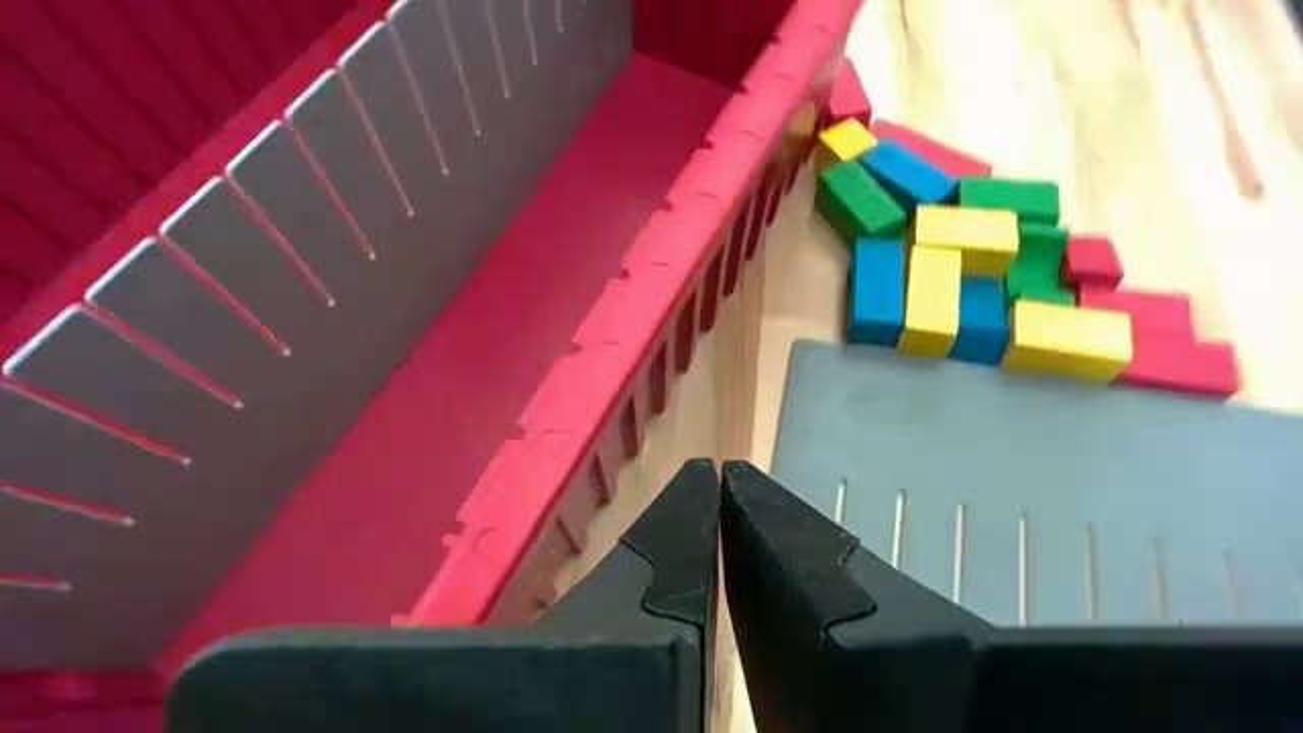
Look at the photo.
Longest side of the yellow block at pixel (1069, 343) — how long?
A: 0.04 m
B: 0.06 m
Answer: B
Tell me the width of the yellow block at pixel (1069, 343) in the real world. A rough figure will do.
Answer: 0.04 m.
